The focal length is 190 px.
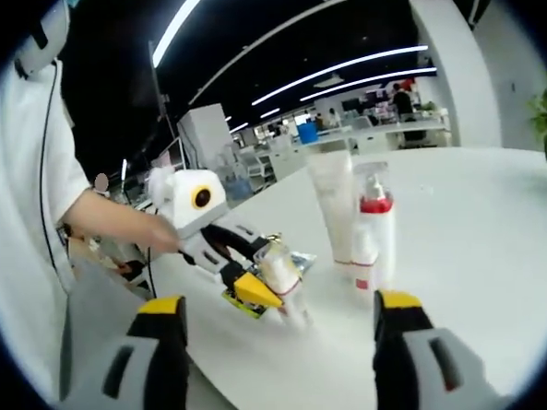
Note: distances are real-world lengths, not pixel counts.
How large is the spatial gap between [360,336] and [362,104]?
5.277m

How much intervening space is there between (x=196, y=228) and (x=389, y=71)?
6206mm

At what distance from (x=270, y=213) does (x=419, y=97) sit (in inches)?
230.57

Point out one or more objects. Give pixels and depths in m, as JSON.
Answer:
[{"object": "green packet", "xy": [307, 262], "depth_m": 0.339}, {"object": "tube", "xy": [330, 206], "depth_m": 0.235}, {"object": "tilted bottle", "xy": [281, 277], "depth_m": 0.164}, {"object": "spray bottle", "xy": [374, 220], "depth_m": 0.190}]

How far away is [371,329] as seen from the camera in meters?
0.170

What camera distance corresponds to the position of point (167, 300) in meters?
0.090

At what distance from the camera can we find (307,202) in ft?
2.040

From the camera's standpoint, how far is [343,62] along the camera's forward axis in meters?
3.528

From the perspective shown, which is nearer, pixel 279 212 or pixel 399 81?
pixel 279 212

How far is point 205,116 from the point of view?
14.677 feet

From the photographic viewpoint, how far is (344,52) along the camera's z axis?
3.141 meters

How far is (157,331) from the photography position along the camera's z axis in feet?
0.202

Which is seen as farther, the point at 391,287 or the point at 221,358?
the point at 391,287

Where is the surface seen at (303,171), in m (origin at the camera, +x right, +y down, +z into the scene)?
(0.172, -0.190, 1.081)

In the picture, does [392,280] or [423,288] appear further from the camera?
[392,280]

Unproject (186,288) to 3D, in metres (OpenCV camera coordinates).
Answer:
(-0.197, 0.188, 0.375)

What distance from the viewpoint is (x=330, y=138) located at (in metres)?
2.720

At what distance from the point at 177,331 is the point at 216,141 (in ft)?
16.619
